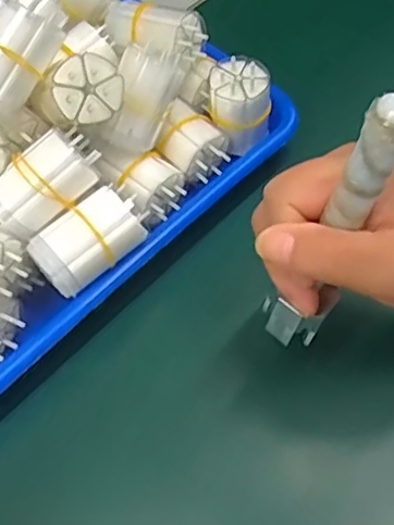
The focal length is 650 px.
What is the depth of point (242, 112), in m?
0.406
